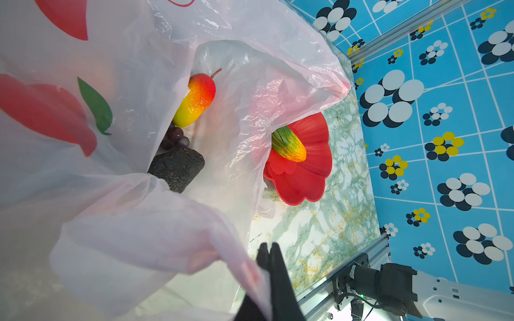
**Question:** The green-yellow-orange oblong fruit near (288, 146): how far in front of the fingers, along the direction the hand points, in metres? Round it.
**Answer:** ~0.26 metres

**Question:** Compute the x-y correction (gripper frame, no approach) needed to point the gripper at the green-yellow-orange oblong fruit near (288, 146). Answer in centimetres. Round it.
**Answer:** Right 4 centimetres; down 7 centimetres

